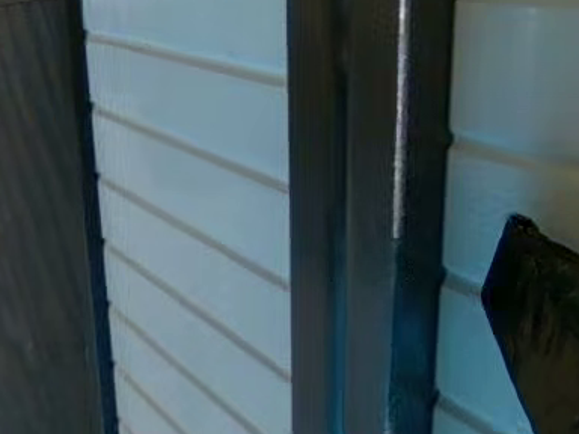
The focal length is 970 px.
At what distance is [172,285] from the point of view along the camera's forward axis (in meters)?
0.261

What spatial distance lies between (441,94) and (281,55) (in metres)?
0.048

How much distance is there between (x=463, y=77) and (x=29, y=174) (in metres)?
0.290

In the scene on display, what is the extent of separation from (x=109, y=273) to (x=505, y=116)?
0.175m

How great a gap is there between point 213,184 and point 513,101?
92mm

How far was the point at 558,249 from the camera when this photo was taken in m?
0.140

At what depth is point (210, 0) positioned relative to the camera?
0.718 ft

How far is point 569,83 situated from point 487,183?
0.068 feet

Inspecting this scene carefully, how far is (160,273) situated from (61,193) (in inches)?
6.72

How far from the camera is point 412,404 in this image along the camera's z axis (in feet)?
0.564

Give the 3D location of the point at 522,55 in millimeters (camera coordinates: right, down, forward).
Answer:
(31, -22, 149)

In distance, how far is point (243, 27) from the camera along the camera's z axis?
209mm

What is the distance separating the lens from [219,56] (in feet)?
0.720

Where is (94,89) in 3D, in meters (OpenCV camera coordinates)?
(-0.058, -0.038, 0.291)

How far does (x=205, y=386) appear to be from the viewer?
0.838ft

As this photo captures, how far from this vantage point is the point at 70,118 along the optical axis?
0.420 meters

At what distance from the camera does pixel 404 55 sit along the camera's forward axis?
0.155 metres

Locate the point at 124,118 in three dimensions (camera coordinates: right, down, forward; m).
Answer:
(-0.046, -0.028, 0.273)
